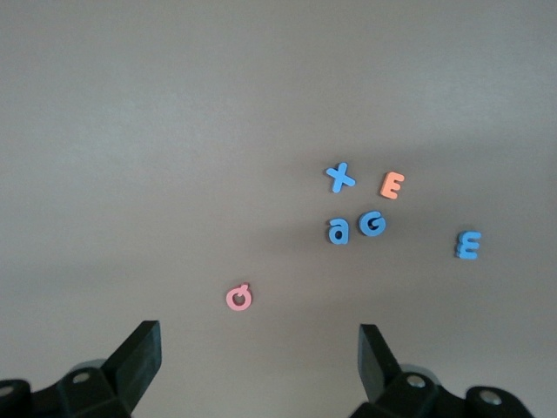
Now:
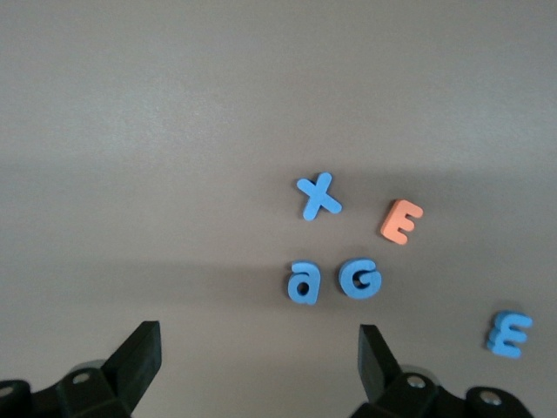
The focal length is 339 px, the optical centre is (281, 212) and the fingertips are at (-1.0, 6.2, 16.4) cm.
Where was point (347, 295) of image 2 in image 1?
[366, 235]
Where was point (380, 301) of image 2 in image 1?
[386, 236]
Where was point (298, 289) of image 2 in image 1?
[336, 236]
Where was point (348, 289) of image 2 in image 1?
[366, 231]
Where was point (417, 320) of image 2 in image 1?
[410, 244]
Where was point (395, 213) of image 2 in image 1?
[387, 181]
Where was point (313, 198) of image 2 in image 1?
[337, 179]
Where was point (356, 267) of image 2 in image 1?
[369, 217]
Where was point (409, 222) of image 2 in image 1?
[397, 185]
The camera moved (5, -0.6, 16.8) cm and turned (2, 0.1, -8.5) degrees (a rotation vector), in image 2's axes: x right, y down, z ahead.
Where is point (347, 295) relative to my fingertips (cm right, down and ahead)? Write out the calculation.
Same point in image 1: (366, 235)
Lens distortion: small
Corrected for the turn = (366, 235) rotated by (-2, -0.1, 8.5) degrees = (360, 259)
Disparity in y = 259 - 295 = -36 px
Pixels from centre = 259 - 212 = 47 px
Depth = (focal length * move down - pixels from centre * move ahead) / disparity = (339 * (-0.6) - 47 * 16.8) / (-36) = (-203.4 - 789.6) / (-36) = -993 / (-36) = 27.6 cm
Right of the camera = (x - centre x) * depth / focal length = (347 - 281) * 27.6 / 339 = 5.4 cm
Down from the camera = (y - centre y) * depth / focal length = (295 - 212) * 27.6 / 339 = 6.8 cm
From the fingertips = (right, down, depth) - fingertips = (5.4, 6.8, 27.6) - (-1.0, 6.2, 16.4) = (6.4, 0.6, 11.2) cm
Would the fingertips close on that exact spot? no
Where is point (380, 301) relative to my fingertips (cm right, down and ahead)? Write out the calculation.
Same point in image 1: (386, 236)
Lens distortion: small
Corrected for the turn = (386, 236) rotated by (-2, -0.1, 8.5) degrees = (380, 263)
Disparity in y = 263 - 301 = -38 px
Pixels from centre = 263 - 212 = 51 px
Depth = (focal length * move down - pixels from centre * move ahead) / disparity = (339 * (-0.6) - 51 * 16.8) / (-38) = (-203.4 - 856.8) / (-38) = -1060.2 / (-38) = 27.9 cm
Right of the camera = (x - centre x) * depth / focal length = (380 - 281) * 27.9 / 339 = 8.1 cm
Down from the camera = (y - centre y) * depth / focal length = (301 - 212) * 27.9 / 339 = 7.3 cm
From the fingertips = (right, down, depth) - fingertips = (8.1, 7.3, 27.9) - (-1.0, 6.2, 16.4) = (9.1, 1.1, 11.5) cm
Would the fingertips close on that exact spot? no
